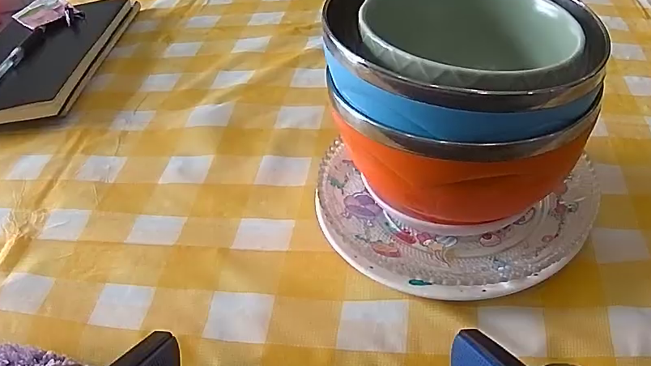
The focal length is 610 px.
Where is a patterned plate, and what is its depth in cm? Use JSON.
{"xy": [458, 256], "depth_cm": 28.0}
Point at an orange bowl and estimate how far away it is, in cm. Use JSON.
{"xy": [442, 183], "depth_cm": 24.4}
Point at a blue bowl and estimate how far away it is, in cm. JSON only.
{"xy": [393, 98], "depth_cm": 22.5}
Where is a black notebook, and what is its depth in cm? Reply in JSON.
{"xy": [33, 65], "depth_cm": 47.9}
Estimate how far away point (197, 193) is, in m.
0.358
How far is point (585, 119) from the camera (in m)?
0.231
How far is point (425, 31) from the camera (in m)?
0.279
